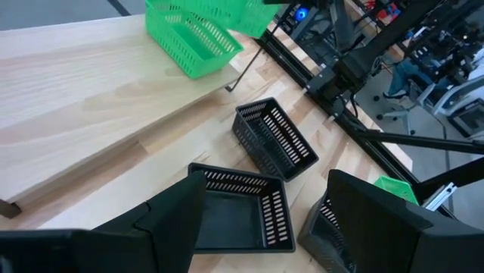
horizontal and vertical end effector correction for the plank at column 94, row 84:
0.212 meters left / 0.013 meters up
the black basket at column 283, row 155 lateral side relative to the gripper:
right
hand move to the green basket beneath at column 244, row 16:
0.011 meters left / 0.100 meters up / 0.279 meters forward
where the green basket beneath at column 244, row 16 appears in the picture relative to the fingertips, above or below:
above
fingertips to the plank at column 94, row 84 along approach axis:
0.235 meters
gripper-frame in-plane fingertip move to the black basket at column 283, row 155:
0.069 meters right / 0.149 meters down
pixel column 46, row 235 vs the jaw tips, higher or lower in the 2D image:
lower
